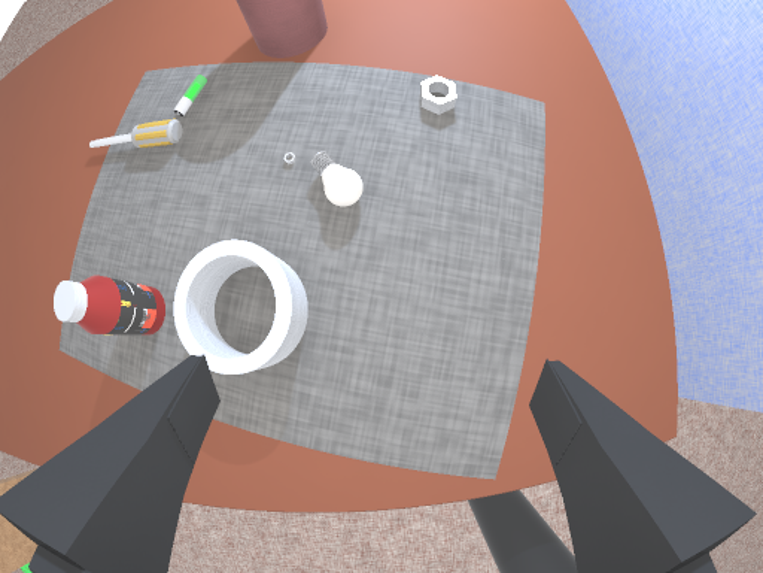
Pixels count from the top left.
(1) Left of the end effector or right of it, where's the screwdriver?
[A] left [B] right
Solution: [A] left
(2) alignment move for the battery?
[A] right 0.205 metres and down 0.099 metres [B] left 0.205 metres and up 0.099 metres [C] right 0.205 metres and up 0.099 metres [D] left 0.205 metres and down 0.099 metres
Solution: [B] left 0.205 metres and up 0.099 metres
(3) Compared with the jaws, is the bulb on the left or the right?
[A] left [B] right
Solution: [A] left
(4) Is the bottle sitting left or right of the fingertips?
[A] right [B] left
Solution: [B] left
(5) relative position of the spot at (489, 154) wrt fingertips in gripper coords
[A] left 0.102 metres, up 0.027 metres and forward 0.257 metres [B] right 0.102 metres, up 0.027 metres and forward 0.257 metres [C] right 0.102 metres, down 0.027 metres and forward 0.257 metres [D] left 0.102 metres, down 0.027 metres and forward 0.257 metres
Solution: [B] right 0.102 metres, up 0.027 metres and forward 0.257 metres
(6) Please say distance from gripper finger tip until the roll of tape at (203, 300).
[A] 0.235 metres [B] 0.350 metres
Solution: [A] 0.235 metres
